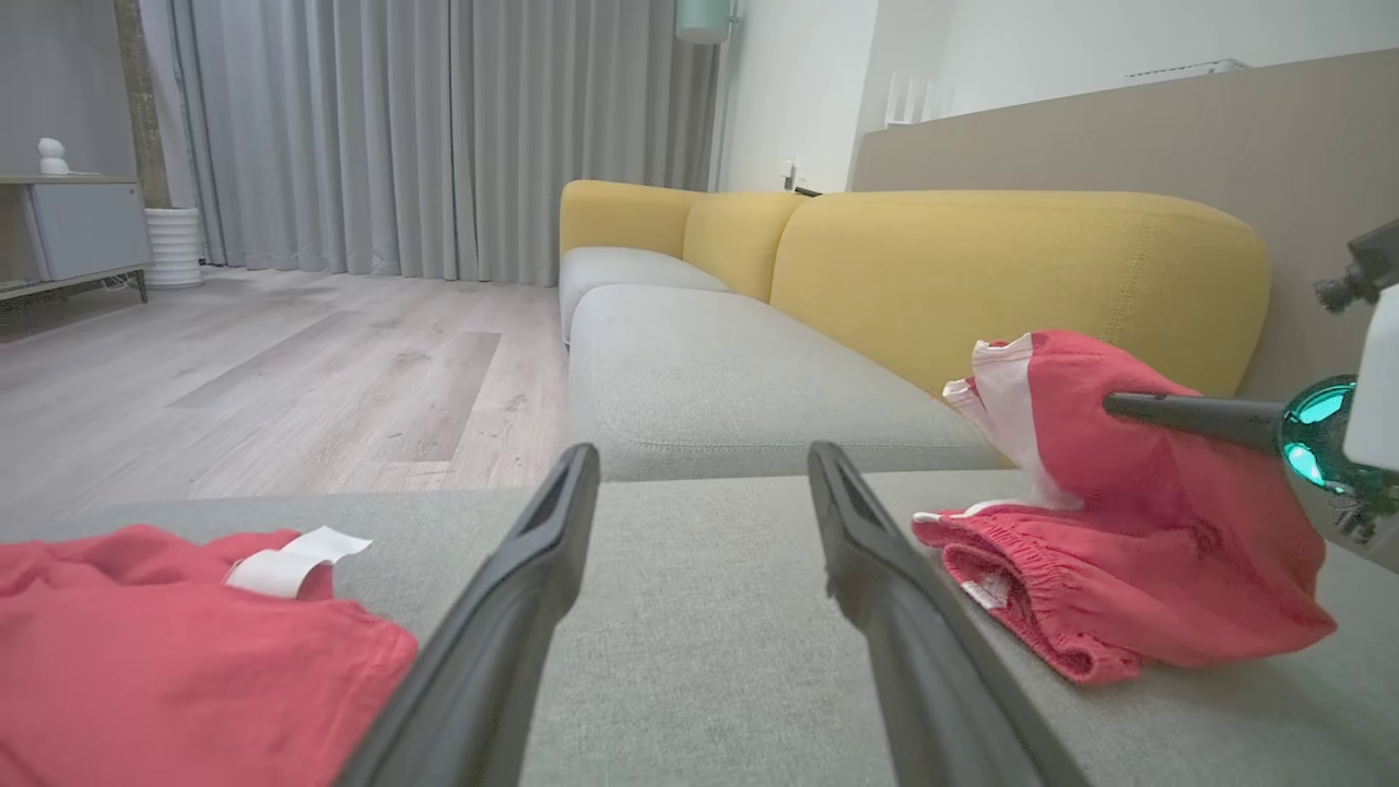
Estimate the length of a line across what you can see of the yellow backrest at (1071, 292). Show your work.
Actual size ≈ 110.9 cm
Edge pixels: (771, 290), (1268, 294)
Apparent size = √((1268 − 771)² + (294 − 290)²) = 497 px
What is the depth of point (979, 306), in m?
0.86
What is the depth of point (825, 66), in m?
1.97
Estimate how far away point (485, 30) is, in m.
2.91
